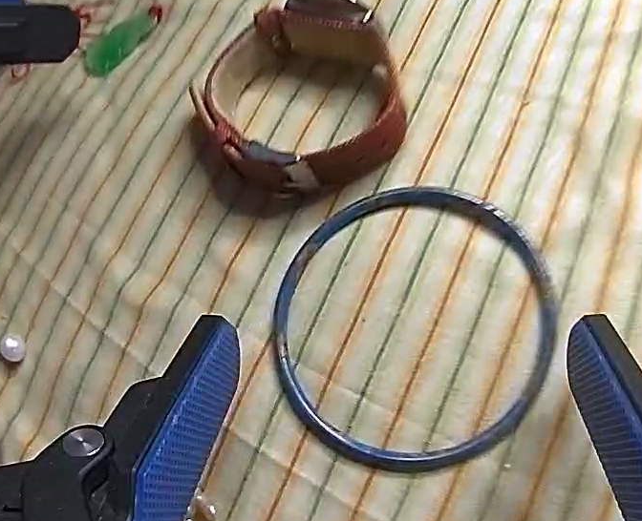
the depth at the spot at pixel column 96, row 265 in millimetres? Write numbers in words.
One hundred seventy millimetres
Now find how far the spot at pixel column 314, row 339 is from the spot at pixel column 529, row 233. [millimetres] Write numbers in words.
Sixty-one millimetres
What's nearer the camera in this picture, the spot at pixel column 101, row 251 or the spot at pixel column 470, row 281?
The spot at pixel column 470, row 281
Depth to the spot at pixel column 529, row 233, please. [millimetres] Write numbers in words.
One hundred forty-three millimetres
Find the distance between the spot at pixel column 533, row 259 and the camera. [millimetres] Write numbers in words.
One hundred forty millimetres
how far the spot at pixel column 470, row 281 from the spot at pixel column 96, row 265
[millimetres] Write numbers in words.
One hundred eight millimetres
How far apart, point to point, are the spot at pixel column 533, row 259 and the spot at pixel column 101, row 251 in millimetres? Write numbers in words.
One hundred twenty-four millimetres
